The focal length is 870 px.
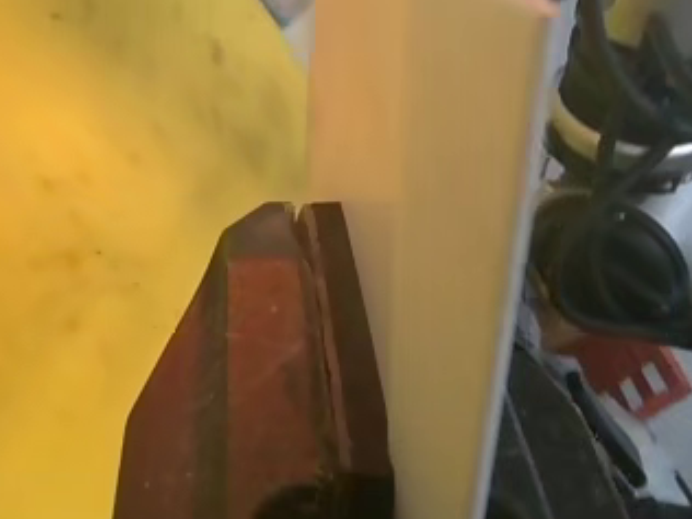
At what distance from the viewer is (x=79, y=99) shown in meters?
0.291

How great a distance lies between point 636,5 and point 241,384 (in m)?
0.253

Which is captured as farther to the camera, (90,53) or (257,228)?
(90,53)

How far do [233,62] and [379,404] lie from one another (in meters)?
0.374

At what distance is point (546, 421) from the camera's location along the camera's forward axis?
2.73 inches

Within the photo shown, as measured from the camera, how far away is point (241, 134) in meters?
0.387

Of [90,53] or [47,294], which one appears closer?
[47,294]

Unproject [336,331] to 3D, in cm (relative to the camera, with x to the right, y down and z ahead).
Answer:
(-0.1, 0.5, 6.7)

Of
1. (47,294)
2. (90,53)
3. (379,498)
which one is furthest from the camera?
(90,53)

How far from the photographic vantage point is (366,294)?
6.8 cm

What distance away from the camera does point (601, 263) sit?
1.148ft

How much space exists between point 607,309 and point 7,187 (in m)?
0.234

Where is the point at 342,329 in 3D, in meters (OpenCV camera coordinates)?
(0.000, 0.005, 0.067)

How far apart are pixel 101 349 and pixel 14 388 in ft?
0.117

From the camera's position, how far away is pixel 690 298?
1.168 ft

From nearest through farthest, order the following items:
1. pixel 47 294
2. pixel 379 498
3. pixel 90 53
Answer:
pixel 379 498 < pixel 47 294 < pixel 90 53

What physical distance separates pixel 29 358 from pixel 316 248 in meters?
0.171

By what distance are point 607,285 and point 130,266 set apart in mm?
187

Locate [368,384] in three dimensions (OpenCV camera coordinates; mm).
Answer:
(1, 9, 65)

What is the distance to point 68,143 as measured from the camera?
275 mm

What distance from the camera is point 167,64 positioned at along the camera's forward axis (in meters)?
0.358

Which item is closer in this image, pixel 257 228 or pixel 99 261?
pixel 257 228

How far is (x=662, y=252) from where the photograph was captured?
1.129ft
